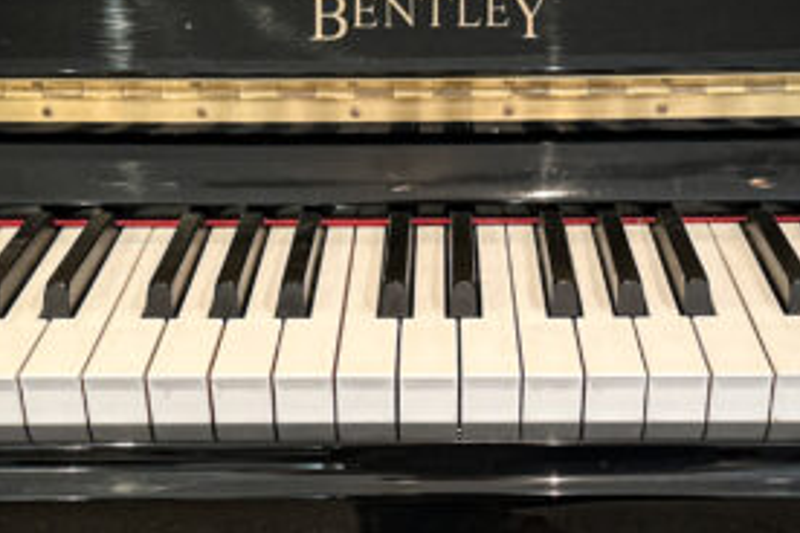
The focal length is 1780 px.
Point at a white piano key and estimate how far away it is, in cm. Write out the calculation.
Pixel: (250, 351)
Opposite edges: (233, 438), (276, 227)
Apparent size = sqrt((276 - 233)^2 + (438 - 227)^2) = 215 px
Actual size ≈ 9.3 cm
Distance from the camera = focal length * actual size / apparent size = 1780 * 9.3 / 215 = 77.0 cm
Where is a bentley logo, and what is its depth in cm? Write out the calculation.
Pixel: (427, 10)
Opposite edges: (314, 13), (543, 7)
Apparent size = sqrt((543 - 314)^2 + (13 - 7)^2) = 229 px
Actual size ≈ 10.9 cm
Distance from the camera = focal length * actual size / apparent size = 1780 * 10.9 / 229 = 84.7 cm
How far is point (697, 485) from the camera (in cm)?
78.1
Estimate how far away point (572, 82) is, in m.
0.850
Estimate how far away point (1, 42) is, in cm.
84.9
